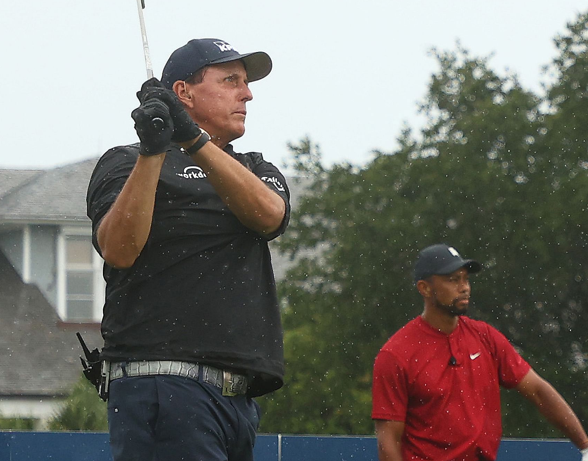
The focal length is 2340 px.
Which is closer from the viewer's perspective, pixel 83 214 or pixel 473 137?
pixel 473 137

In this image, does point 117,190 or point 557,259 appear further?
point 557,259

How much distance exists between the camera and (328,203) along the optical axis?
44.4 meters

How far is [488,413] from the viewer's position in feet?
33.8

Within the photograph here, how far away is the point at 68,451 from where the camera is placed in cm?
1327

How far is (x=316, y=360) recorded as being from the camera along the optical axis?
1640 inches

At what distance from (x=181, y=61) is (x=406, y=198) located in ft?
120

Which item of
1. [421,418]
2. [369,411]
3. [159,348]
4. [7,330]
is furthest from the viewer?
[7,330]

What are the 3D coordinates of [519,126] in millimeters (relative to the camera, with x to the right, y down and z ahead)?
(3958, -1837, 41179)

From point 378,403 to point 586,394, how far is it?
29.9 meters

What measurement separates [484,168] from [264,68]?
3481 cm

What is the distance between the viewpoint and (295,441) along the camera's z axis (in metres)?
13.4

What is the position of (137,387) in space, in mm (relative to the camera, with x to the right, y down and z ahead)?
(-386, 388, 5790)

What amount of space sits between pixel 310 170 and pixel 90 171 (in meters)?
11.3

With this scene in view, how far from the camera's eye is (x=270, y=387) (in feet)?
20.3

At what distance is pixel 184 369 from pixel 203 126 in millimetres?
889

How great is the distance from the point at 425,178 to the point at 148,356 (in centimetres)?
3632

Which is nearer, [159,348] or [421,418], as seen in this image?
[159,348]

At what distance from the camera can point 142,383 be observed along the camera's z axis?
5.78 metres

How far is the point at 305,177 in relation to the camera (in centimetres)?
4747

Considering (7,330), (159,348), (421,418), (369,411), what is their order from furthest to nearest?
(7,330)
(369,411)
(421,418)
(159,348)

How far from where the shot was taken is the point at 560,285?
41.0 meters

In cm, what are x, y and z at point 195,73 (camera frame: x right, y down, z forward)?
(-27, -43, 643)
